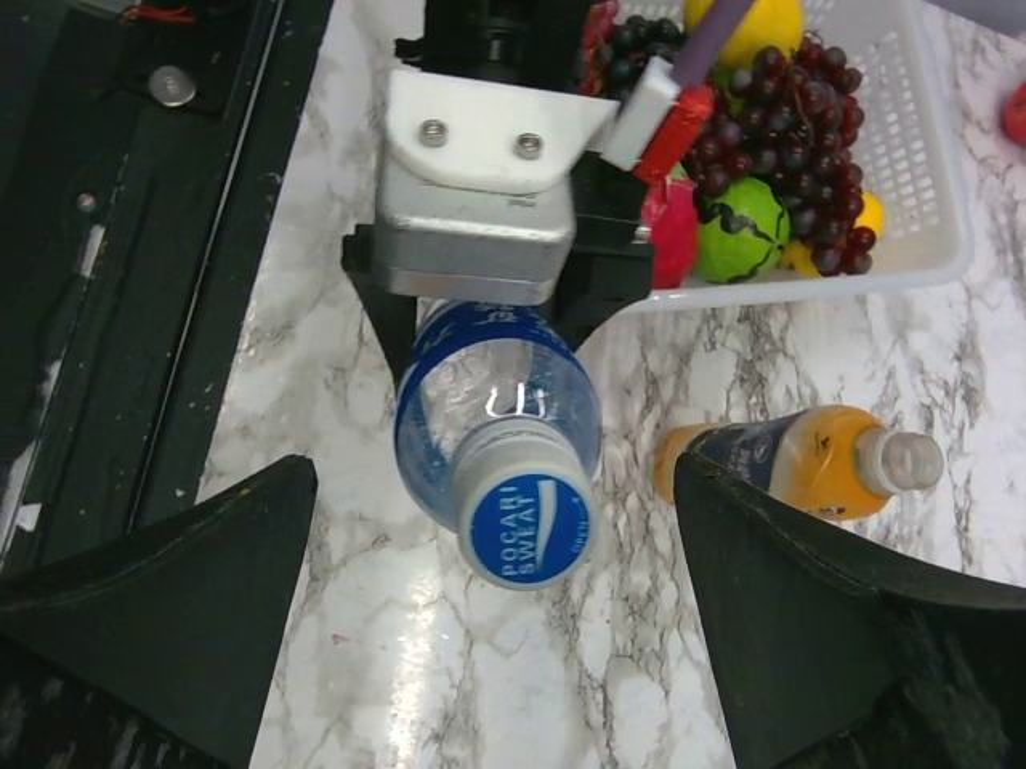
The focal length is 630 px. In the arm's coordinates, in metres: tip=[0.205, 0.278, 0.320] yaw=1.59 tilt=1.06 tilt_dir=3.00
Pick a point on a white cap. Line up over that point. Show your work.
White cap: pixel (521, 487)
Where the gripper would land: (491, 471)
Gap right in the picture ≈ 0.000 m
Gap up in the picture ≈ -0.004 m
Picture right, in the arm's axes = (cos(yaw), sin(yaw)) = (cos(1.59), sin(1.59)) = (-0.019, 1.000)
Picture up, in the arm's axes = (-sin(yaw), cos(yaw)) = (-1.000, -0.019)
Move = gap right × picture right + gap up × picture up = 0.000 × (-0.019, 1.000) + (-0.004) × (-1.000, -0.019) = (0.004, 0.000) m
New position = tip + move = (0.205, 0.278) + (0.004, 0.000) = (0.209, 0.278) m
Distance to move = √(0.004² + 0.000²) = 0.004 m
Lined up already (within 0.02 m)? 0.004 < 0.02, so yes
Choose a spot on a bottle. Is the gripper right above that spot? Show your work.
Bottle: pixel (497, 409)
Where the gripper would land: (491, 471)
Gap right in the picture ≈ 0.002 m
Gap up in the picture ≈ 0.016 m
Picture right, in the arm's axes = (cos(yaw), sin(yaw)) = (cos(1.59), sin(1.59)) = (-0.019, 1.000)
Picture up, in the arm's axes = (-sin(yaw), cos(yaw)) = (-1.000, -0.019)
Move = gap right × picture right + gap up × picture up = 0.002 × (-0.019, 1.000) + 0.016 × (-1.000, -0.019) = (-0.016, 0.002) m
New position = tip + move = (0.205, 0.278) + (-0.016, 0.002) = (0.189, 0.280) m
Distance to move = √((-0.016)² + 0.002²) = 0.016 m
Lined up (within 0.02 m)? 0.016 < 0.02, so yes
